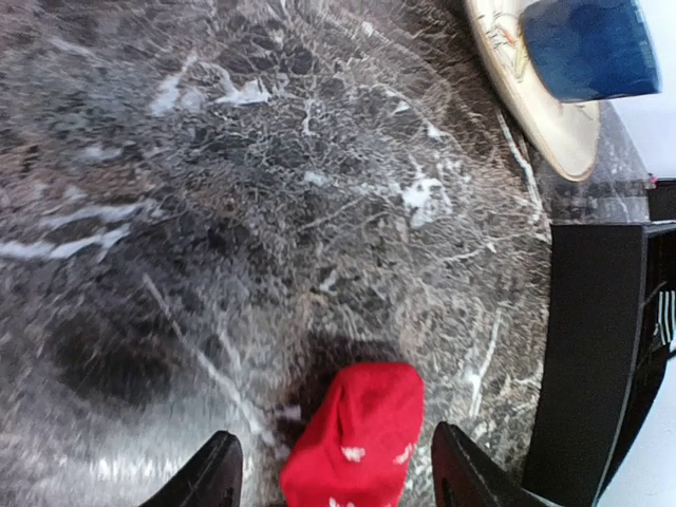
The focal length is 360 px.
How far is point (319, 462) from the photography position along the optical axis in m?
0.125

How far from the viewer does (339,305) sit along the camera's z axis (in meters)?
0.146

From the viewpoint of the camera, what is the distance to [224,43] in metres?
0.115

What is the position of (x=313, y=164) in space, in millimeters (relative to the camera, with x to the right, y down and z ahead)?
(-6, -35, 137)

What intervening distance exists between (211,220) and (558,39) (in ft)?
0.785

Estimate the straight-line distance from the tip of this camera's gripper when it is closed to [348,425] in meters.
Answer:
0.039

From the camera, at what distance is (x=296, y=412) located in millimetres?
138

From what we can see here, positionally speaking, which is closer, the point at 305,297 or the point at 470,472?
the point at 470,472

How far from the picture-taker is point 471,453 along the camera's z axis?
0.069 meters

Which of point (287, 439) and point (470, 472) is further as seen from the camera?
point (287, 439)

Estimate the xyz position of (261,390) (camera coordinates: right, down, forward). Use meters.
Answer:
(-0.026, 0.051, 0.130)

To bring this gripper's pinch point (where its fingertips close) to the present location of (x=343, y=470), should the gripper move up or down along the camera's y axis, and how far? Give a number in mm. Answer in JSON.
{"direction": "down", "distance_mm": 34}

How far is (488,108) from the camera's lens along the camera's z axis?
195mm

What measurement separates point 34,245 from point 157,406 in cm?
6.8

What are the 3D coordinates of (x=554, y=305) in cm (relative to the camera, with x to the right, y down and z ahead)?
(17.3, 3.9, 24.1)

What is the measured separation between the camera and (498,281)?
0.203m

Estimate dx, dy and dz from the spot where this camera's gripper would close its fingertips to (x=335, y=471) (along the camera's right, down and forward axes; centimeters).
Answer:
(0.0, 3.4, 3.7)

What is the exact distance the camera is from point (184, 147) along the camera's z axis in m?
0.112

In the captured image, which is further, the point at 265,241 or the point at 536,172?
the point at 536,172

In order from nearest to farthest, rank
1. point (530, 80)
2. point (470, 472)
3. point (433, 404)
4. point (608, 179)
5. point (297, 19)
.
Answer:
point (470, 472) < point (297, 19) < point (433, 404) < point (530, 80) < point (608, 179)

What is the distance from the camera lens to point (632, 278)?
184mm

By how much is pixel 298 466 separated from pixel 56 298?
0.105 m

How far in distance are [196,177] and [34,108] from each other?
64 millimetres

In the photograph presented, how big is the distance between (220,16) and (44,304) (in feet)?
0.392

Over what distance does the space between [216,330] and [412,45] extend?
0.161 m

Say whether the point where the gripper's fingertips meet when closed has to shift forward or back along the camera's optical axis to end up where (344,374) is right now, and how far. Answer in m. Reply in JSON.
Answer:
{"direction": "forward", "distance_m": 0.044}

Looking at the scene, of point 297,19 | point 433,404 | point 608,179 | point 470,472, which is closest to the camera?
point 470,472
